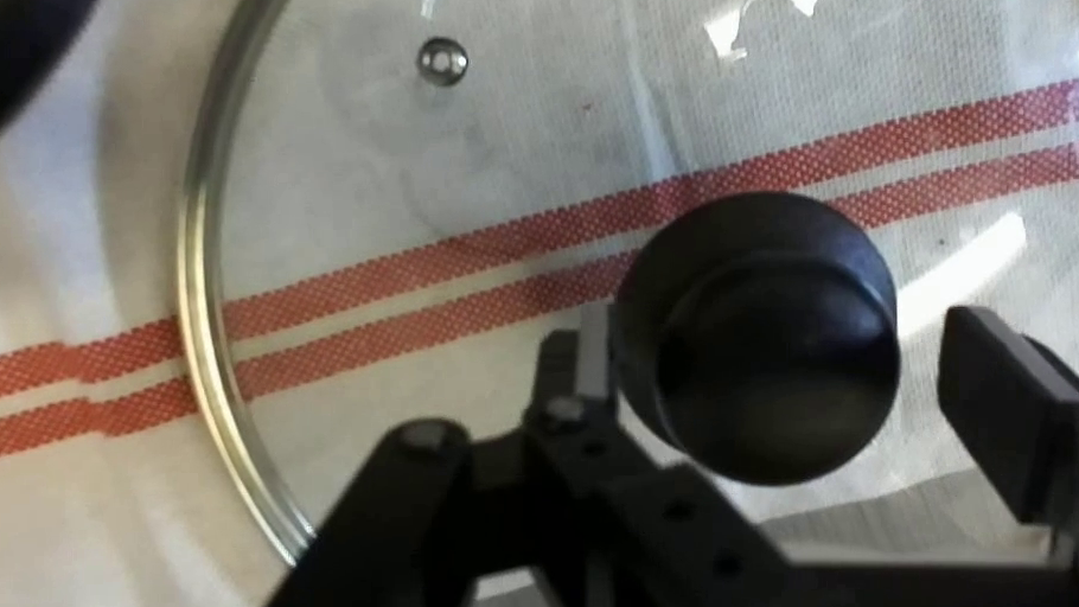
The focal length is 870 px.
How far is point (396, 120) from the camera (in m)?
0.20
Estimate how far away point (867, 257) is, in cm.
17.6
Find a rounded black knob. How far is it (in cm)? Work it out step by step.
Position in the image: (757, 356)
Edges: (756, 193), (756, 483)
Size in the image = 483 − 193 = 290 px
Actual size ≈ 5.7 cm
Depth = focal length × actual size / size in the image = 870 × 5.7 / 290 = 17.1 cm
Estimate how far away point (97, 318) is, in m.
0.20
